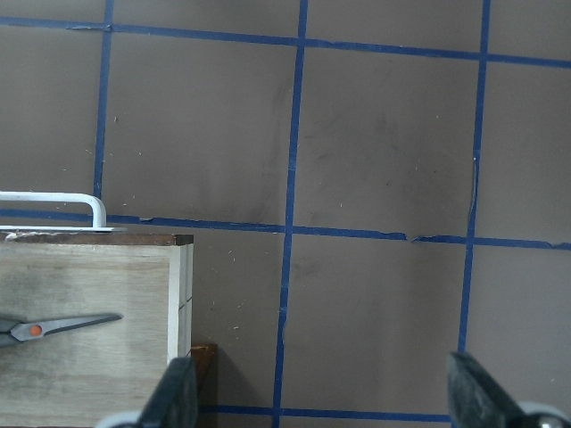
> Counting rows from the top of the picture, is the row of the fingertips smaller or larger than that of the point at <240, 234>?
larger
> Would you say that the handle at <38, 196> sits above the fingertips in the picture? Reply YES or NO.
YES
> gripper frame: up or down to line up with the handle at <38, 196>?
up
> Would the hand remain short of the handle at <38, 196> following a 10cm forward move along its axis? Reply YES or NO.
YES
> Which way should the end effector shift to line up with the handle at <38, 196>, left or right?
left
